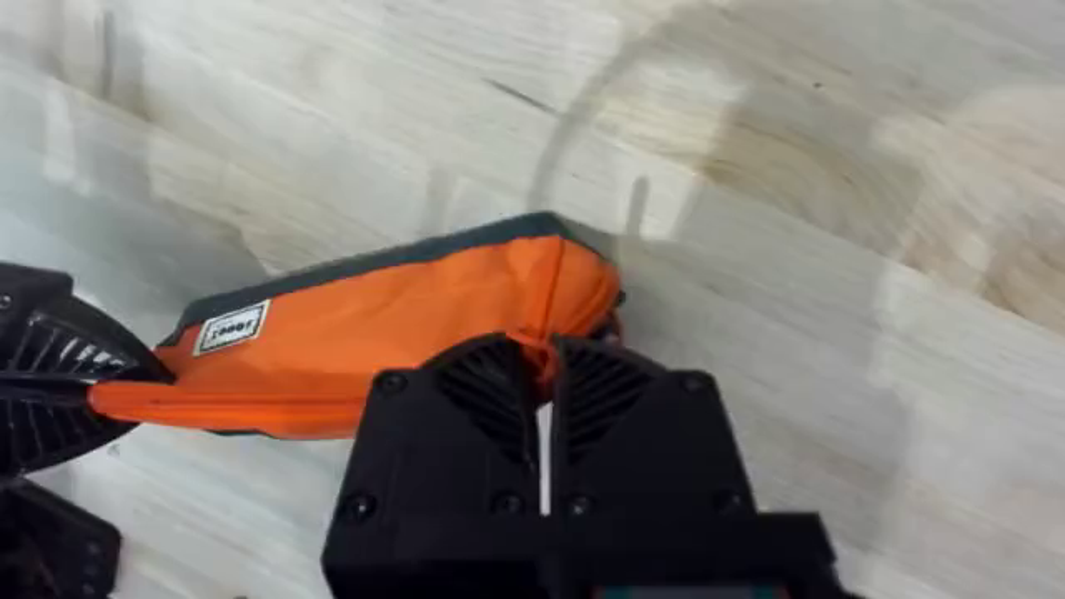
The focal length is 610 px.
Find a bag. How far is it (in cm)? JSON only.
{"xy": [385, 325], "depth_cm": 25.2}
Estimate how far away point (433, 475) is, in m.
0.135
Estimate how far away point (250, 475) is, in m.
0.383
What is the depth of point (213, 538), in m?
0.408
